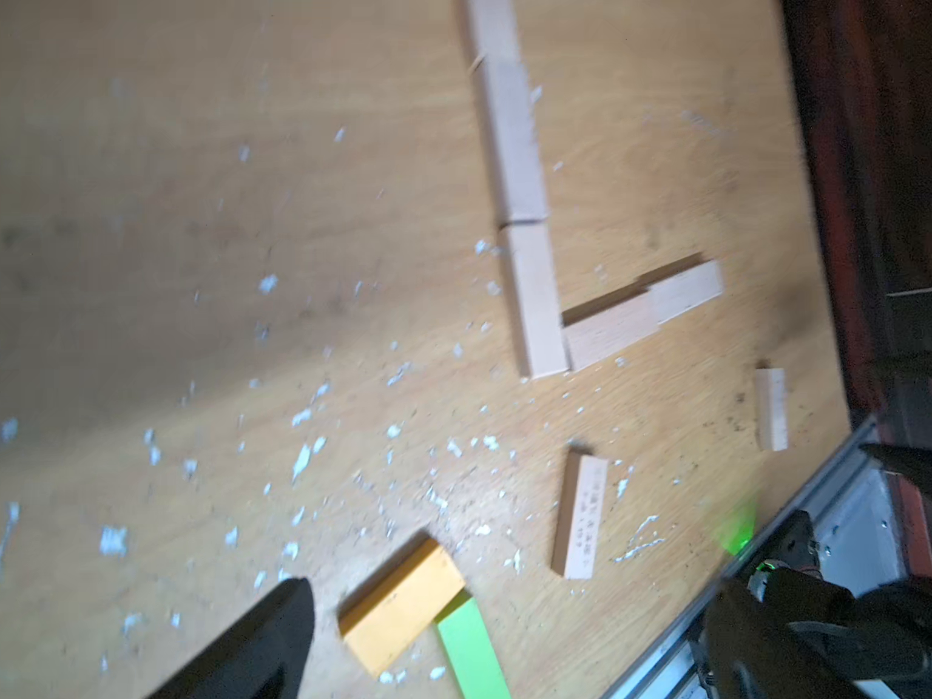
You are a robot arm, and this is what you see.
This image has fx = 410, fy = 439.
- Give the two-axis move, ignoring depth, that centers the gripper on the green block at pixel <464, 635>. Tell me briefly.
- Shift it 0.020 m left and 0.141 m down.
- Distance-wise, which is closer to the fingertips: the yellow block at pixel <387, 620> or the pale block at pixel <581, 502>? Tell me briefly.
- Looks like the yellow block.
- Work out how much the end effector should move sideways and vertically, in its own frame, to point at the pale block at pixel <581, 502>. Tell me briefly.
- Move the gripper 0.054 m right and 0.109 m down.
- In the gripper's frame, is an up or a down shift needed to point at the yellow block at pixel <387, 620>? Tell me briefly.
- It's down in the gripper's frame.
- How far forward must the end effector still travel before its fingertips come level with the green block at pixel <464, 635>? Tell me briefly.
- 0.079 m ahead.
